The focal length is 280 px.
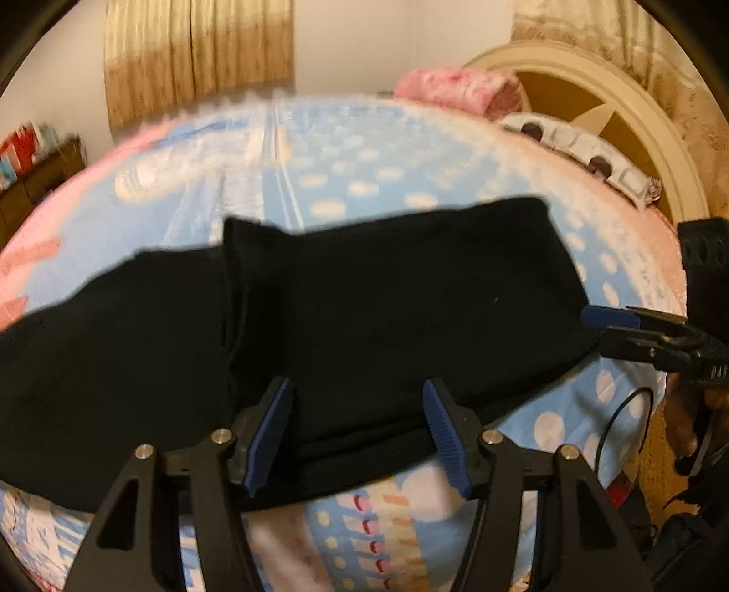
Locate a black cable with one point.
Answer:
(604, 435)

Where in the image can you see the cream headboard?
[638,114]

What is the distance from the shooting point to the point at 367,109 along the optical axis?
68.7cm

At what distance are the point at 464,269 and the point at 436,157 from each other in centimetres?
28.4

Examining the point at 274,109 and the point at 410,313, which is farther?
the point at 274,109

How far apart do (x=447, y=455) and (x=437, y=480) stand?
4.4 cm

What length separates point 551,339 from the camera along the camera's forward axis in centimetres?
14.6

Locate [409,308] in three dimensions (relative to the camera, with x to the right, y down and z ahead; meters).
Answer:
(0.029, -0.001, 0.147)

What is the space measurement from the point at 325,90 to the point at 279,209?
2.223 metres

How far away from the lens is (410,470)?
11.1cm

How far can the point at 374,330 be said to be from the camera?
13.8 cm

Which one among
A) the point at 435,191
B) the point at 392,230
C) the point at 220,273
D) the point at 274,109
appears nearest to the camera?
the point at 220,273

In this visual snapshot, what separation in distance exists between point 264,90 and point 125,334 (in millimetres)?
2298

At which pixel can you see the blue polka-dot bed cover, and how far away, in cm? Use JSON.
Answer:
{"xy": [356, 182], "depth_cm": 27.8}

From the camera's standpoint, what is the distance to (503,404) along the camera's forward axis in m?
0.129

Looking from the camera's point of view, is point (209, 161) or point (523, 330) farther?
point (209, 161)

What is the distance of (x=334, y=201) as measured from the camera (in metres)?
0.245

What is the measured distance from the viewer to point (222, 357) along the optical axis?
4.66 inches

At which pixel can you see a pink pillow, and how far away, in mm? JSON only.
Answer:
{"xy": [456, 89], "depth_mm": 873}

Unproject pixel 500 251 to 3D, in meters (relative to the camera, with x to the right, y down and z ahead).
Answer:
(0.105, -0.043, 0.180)

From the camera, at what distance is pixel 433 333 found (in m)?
0.140
